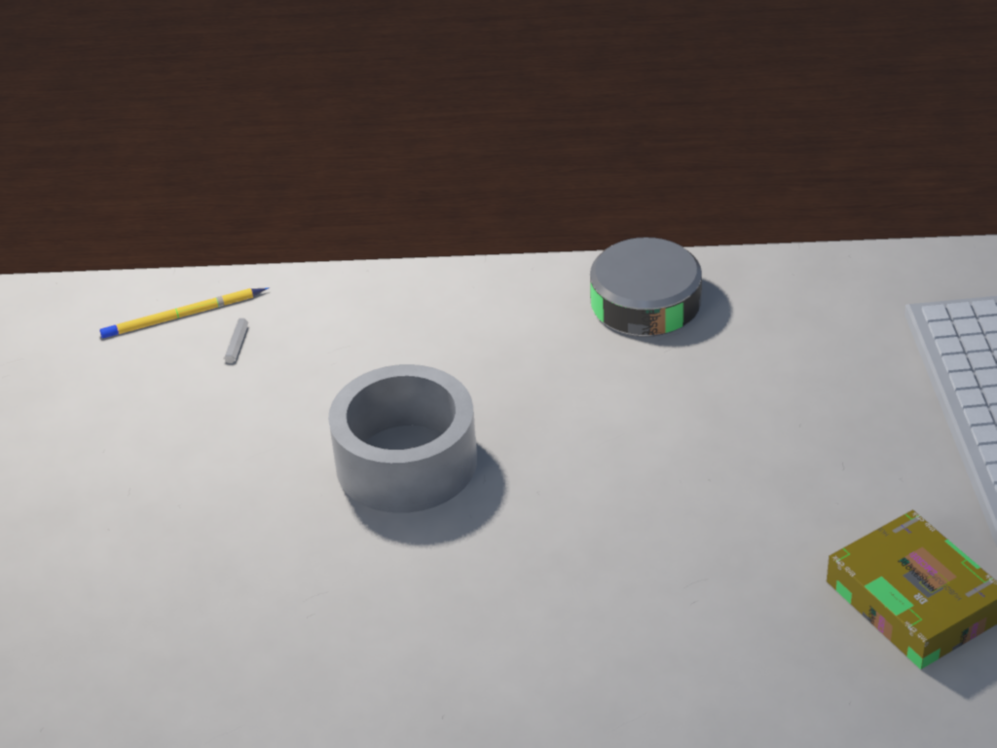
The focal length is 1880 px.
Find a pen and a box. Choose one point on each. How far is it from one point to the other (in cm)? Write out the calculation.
Pen: at (180, 312), depth: about 145.9 cm
Box: at (915, 587), depth: about 118.4 cm
Difference in the image plane: about 54.1 cm
Depth difference = 145.9 - 118.4 = 27.5 cm
Distance = sqrt(difference in the image plane^2 + depth difference^2) = sqrt(54.1^2 + 27.5^2) = 60.7 cm
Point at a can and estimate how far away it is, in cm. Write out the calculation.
Pixel: (646, 286)
Edge pixels: (590, 287), (701, 287)
Span in the image = 701 - 590 = 111 px
Actual span: about 8.3 cm
Distance from the camera = focal length * actual span / span in the image = 1880 * 8.3 / 111 = 140.6 cm
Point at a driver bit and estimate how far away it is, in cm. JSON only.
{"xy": [236, 341], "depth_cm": 142.6}
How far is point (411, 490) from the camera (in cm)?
127.9
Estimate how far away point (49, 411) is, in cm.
138.9
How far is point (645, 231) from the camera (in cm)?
275.8
